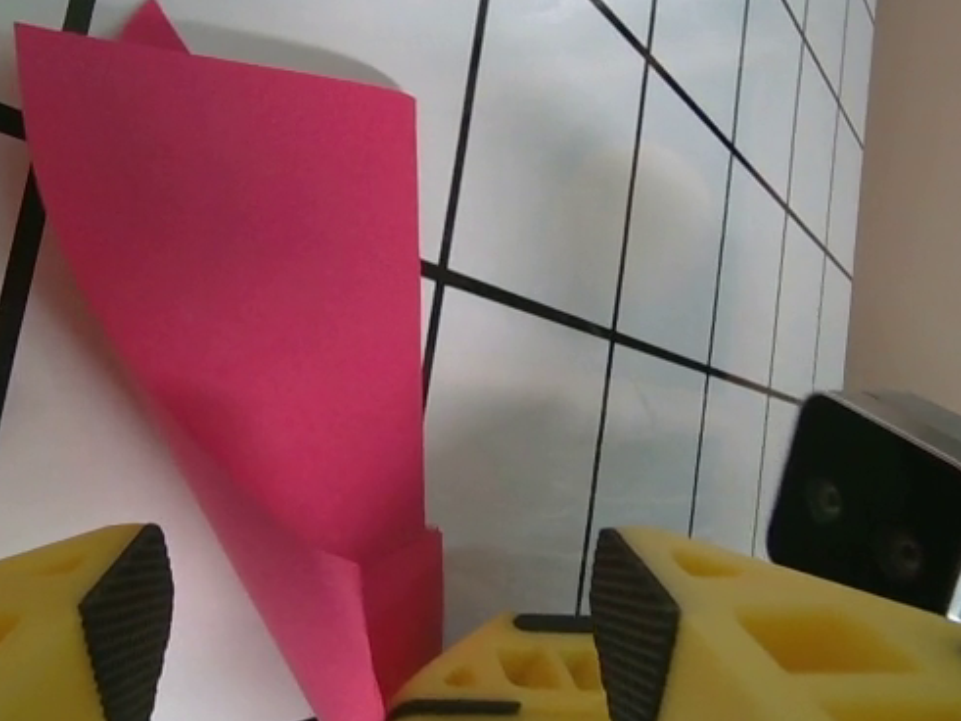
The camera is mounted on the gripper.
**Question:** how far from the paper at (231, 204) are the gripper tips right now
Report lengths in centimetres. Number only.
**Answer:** 6.7

